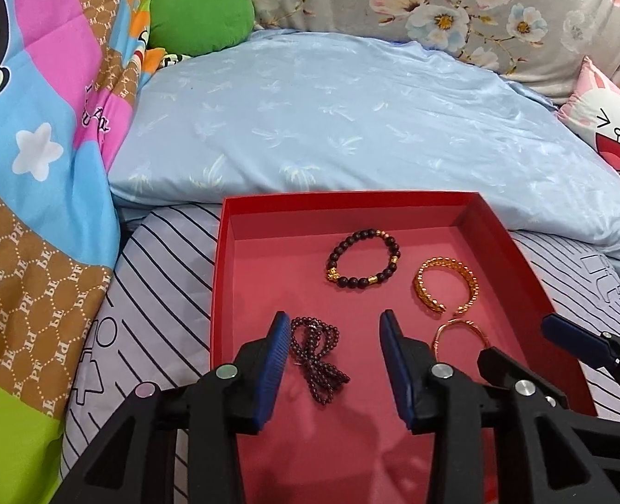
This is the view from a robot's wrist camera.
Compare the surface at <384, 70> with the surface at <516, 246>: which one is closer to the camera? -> the surface at <516, 246>
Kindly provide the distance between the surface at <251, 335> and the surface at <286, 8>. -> ~93.8 cm
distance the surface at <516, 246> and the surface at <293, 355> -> ~20.1 cm
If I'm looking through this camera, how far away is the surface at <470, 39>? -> ~65.3 cm
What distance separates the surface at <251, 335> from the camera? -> ~19.1 cm
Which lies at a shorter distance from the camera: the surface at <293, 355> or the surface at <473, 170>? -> the surface at <293, 355>
